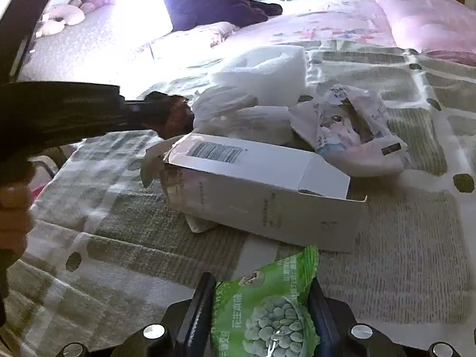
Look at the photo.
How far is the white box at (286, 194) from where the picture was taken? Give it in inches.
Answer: approximately 4.8 in
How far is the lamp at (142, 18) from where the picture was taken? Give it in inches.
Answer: approximately 23.3 in
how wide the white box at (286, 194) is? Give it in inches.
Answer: approximately 1.8 in
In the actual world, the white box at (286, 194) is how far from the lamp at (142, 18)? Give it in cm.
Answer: approximately 79.9 cm
